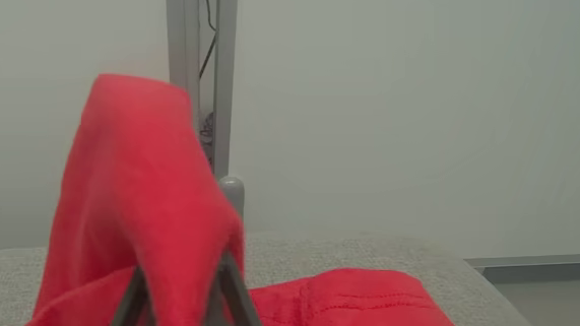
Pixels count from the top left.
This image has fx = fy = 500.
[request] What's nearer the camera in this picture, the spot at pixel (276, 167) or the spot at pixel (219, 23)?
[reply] the spot at pixel (219, 23)
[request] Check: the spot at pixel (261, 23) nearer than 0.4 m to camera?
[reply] no
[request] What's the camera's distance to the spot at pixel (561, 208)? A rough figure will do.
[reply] 0.78 m
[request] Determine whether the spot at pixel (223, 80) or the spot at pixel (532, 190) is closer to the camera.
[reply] the spot at pixel (223, 80)
